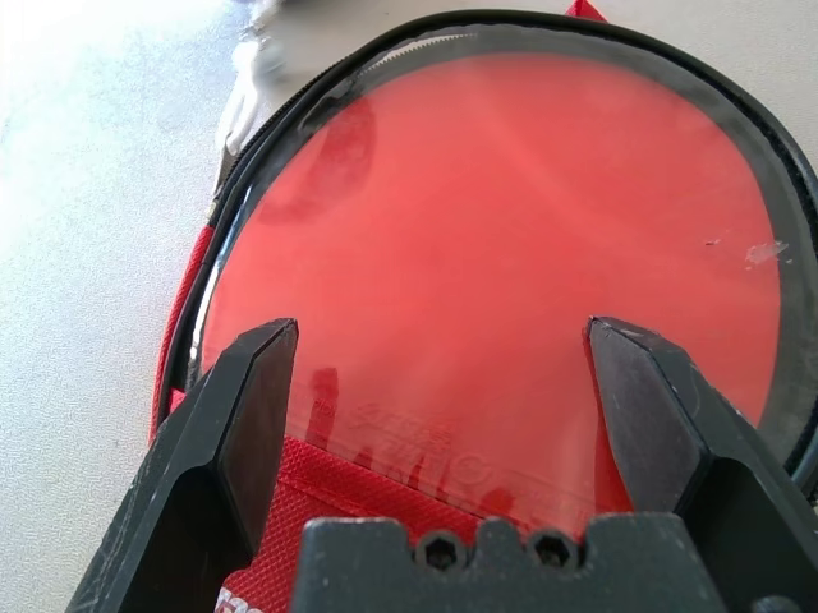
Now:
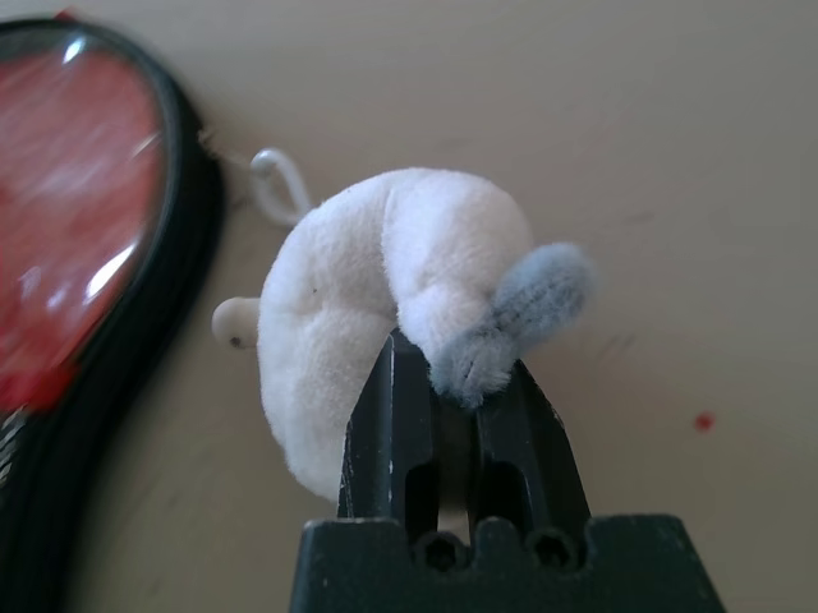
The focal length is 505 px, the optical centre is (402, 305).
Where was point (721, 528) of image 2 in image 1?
out of view
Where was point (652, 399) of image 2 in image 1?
out of view
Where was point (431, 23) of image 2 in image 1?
out of view
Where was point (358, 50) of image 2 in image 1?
out of view
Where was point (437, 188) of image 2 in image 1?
out of view
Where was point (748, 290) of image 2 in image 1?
out of view
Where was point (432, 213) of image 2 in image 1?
out of view
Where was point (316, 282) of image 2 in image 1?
out of view
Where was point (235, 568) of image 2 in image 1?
out of view
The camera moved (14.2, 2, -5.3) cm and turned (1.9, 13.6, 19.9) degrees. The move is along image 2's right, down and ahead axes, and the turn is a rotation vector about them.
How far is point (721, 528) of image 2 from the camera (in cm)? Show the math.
In image 1: out of view, so can't triangulate
Depth ~ 12.1 cm
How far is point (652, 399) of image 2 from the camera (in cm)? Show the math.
In image 1: out of view, so can't triangulate
Depth ~ 13.6 cm
